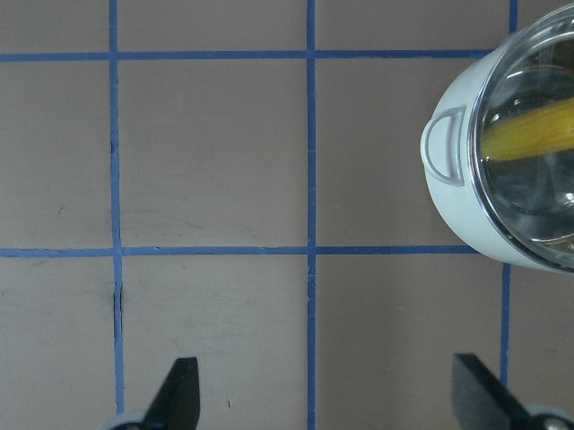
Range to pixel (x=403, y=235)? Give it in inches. About 20.0in from the camera.
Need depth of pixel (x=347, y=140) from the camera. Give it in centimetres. Somewhere near 50.3cm.
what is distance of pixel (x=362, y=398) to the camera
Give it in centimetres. Estimated at 51.7cm.
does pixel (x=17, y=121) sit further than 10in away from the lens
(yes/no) yes
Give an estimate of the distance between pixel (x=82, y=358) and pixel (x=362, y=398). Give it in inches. About 13.9in apart.
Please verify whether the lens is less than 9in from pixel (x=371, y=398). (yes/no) no
